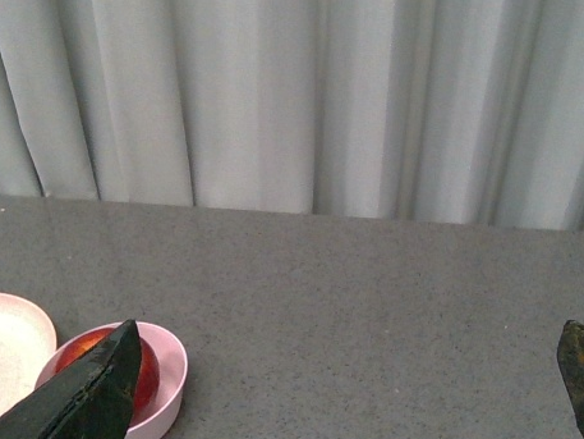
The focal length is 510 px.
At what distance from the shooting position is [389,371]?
1.520ft

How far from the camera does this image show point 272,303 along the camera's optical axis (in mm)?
545

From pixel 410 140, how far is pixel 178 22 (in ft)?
1.090

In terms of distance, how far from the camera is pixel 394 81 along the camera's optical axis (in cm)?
62.0

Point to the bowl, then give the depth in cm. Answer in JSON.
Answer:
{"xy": [168, 385], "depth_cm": 42.4}

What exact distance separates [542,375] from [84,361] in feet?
1.543

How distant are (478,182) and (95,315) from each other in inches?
19.94

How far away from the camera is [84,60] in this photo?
645 mm

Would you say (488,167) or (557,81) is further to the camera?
(488,167)

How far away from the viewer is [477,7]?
57.7cm

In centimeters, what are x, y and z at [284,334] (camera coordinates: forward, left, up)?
(50.5, 0.8, -11.4)

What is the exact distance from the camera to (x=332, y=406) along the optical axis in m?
0.430

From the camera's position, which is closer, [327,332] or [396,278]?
[327,332]

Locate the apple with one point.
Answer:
[142,370]

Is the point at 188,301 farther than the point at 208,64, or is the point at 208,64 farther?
the point at 208,64

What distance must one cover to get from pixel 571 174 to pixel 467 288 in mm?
235

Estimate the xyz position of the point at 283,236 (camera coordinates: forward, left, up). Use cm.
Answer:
(65.9, 1.1, -2.1)

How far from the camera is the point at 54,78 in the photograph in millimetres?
641

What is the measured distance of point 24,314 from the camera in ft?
1.650
